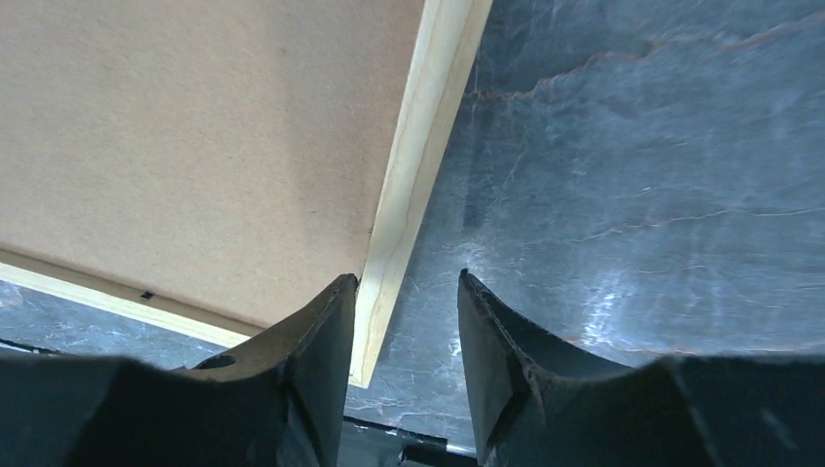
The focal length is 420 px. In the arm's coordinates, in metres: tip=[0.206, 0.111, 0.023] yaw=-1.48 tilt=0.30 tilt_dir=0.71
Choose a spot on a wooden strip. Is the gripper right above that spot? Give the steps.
Wooden strip: at (453, 18)
Where the gripper would land: (409, 267)
Offset right in the picture ≈ 0.011 m
Offset up in the picture ≈ 0.083 m
Picture right, in the arm's axes = (cos(yaw), sin(yaw)) = (cos(-1.48), sin(-1.48)) = (0.091, -0.996)
Picture up, in the arm's axes = (-sin(yaw), cos(yaw)) = (0.996, 0.091)
Move = offset right * picture right + offset up * picture up = 0.011 * (0.091, -0.996) + 0.083 * (0.996, 0.091) = (0.084, -0.003) m
Target = tip + move = (0.206, 0.111) + (0.084, -0.003) = (0.290, 0.108) m
Distance to move = sqrt(0.084^2 + (-0.003)^2) = 0.084 m
Lined up (within 0.02 m)? 0.084 >= 0.02, so no
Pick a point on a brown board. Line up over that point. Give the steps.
Brown board: at (198, 114)
Where the gripper would land: (409, 267)
Offset right in the picture ≈ -0.072 m
Offset up in the picture ≈ 0.053 m
Picture right, in the arm's axes = (cos(yaw), sin(yaw)) = (cos(-1.48), sin(-1.48)) = (0.091, -0.996)
Picture up, in the arm's axes = (-sin(yaw), cos(yaw)) = (0.996, 0.091)
Move = offset right * picture right + offset up * picture up = -0.072 * (0.091, -0.996) + 0.053 * (0.996, 0.091) = (0.046, 0.077) m
Target = tip + move = (0.206, 0.111) + (0.046, 0.077) = (0.252, 0.188) m
Distance to move = sqrt(0.046^2 + 0.077^2) = 0.090 m
Already lined up (within 0.02 m)? 0.090 >= 0.02, so no
